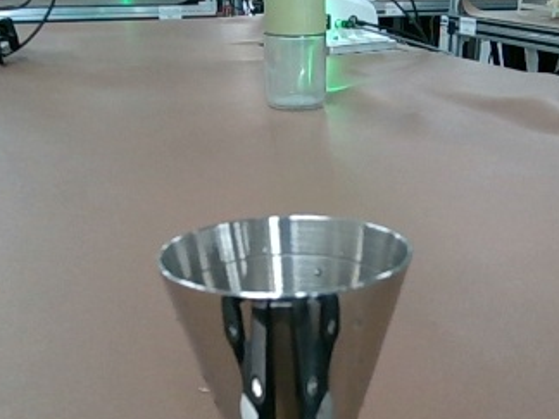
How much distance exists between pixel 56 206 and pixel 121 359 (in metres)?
0.221

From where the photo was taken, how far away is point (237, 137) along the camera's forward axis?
2.184 ft

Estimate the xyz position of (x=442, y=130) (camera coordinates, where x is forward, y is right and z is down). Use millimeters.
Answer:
(687, 170, -82)

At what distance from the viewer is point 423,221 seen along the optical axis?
0.447 meters

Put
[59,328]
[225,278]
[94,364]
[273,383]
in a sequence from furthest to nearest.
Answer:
[59,328] → [94,364] → [225,278] → [273,383]

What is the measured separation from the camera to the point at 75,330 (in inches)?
12.84

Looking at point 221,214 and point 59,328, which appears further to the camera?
point 221,214

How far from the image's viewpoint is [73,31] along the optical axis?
1601 millimetres

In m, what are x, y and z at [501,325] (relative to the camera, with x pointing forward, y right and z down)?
(0.318, 0.109, 0.057)

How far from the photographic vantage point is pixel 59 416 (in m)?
0.264

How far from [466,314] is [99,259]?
0.702 feet

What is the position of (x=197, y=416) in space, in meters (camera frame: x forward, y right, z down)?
(0.260, -0.032, 0.081)

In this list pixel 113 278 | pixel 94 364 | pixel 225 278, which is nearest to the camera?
pixel 225 278

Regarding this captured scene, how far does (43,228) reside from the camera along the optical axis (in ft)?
1.481

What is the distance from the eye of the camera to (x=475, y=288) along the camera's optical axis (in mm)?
355

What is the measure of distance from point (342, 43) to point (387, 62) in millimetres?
112

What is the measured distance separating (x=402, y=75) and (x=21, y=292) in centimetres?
76.5

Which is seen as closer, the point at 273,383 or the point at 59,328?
the point at 273,383

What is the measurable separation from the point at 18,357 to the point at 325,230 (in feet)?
0.674

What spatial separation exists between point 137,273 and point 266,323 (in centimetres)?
28.6

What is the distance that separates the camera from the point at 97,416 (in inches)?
10.36

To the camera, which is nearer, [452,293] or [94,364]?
[94,364]

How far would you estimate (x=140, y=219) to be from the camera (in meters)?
0.461
